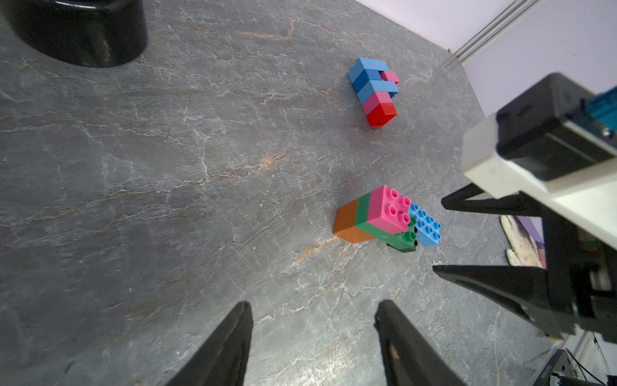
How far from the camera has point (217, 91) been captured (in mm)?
235

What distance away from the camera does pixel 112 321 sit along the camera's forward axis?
144mm

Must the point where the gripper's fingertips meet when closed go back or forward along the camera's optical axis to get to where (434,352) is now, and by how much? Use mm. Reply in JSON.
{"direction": "back", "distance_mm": 30}

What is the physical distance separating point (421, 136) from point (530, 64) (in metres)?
0.48

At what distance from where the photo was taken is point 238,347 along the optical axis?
8.1 centimetres

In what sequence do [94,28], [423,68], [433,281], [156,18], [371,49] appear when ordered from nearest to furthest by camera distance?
[94,28]
[156,18]
[433,281]
[371,49]
[423,68]

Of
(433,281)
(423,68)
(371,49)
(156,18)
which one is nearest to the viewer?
(156,18)

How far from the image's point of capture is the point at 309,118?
0.950ft

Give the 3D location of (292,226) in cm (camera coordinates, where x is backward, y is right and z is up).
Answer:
(-22.8, -2.0, -3.5)

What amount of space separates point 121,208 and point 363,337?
248 millimetres

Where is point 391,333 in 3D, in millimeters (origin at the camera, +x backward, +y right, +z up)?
(-78, 29, -48)

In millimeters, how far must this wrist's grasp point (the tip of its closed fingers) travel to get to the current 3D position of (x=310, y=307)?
129

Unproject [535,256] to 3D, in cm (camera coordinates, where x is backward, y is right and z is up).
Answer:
(-46.7, 48.5, -13.4)

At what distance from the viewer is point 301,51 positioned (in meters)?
0.32

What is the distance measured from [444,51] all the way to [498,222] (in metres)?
0.49

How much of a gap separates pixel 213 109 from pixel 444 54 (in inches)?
27.60

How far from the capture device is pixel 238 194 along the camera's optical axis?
212 millimetres

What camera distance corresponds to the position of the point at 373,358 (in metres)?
0.23

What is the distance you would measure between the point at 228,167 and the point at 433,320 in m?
0.31

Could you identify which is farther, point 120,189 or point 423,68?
point 423,68

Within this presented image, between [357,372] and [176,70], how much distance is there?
33.6cm

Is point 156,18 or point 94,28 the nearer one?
point 94,28

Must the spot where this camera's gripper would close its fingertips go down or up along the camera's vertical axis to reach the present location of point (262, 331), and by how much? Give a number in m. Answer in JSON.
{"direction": "down", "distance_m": 0.062}

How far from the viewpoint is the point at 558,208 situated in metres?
0.11

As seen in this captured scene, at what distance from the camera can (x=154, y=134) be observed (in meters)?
0.19

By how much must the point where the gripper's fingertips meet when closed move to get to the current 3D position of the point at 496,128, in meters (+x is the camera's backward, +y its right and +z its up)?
(-0.010, 0.090, 0.078)

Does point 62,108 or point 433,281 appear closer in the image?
point 62,108
